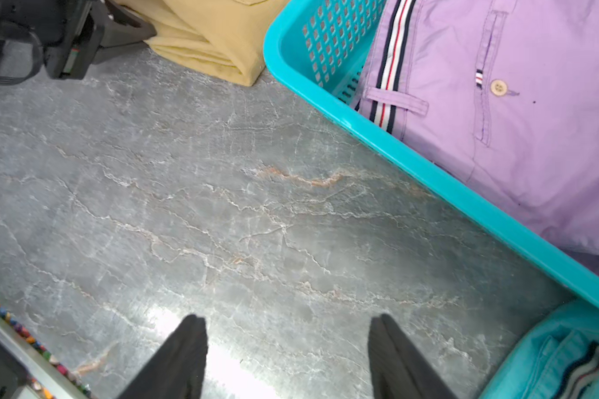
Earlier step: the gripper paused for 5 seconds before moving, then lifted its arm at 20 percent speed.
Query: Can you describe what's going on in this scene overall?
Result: A gripper with two dark fingers is held over a grey, marble-patterned surface. A turquoise plastic basket holding a lilac garment sits at the upper right, with a tan folded cloth at the top and a teal one at the lower right. A dark device is partly visible in the upper left corner.
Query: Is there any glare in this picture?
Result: Yes, a bright patch of light reflects off the surface near the bottom, between the dark gripper fingers.
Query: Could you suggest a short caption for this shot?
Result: Folded clothes around a grey marbled surface
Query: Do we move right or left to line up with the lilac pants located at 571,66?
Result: right
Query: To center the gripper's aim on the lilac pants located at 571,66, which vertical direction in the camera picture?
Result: up
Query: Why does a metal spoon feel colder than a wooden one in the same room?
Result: Metal conducts heat away from your hand faster than wood does, so it feels colder even at the same temperature.
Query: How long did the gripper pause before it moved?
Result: It paused for 5 seconds.
